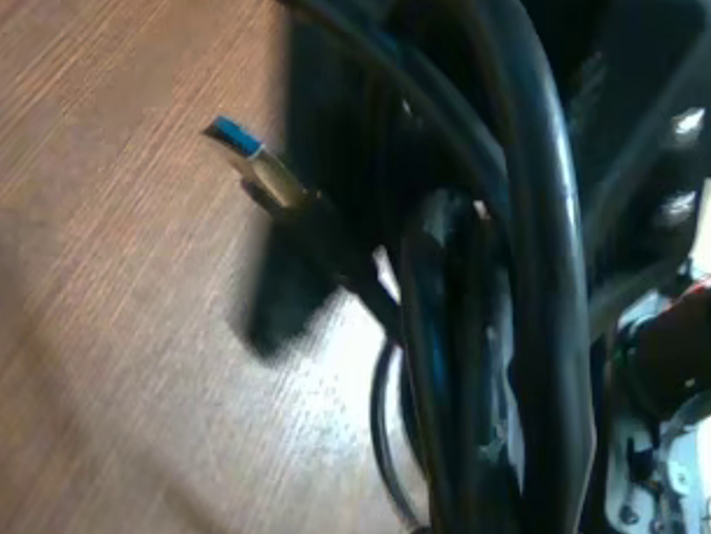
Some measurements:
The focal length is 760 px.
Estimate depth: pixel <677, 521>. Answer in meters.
I'd say 0.350 meters.
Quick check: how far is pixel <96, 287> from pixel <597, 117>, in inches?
Around 8.9 inches, point to point.
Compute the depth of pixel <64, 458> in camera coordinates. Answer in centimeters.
Roughly 27.1 centimeters from the viewpoint.
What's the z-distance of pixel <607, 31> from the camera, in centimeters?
Roughly 12.6 centimeters.
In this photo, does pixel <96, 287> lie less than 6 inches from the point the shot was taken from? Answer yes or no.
no
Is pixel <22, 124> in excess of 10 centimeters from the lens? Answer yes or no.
yes
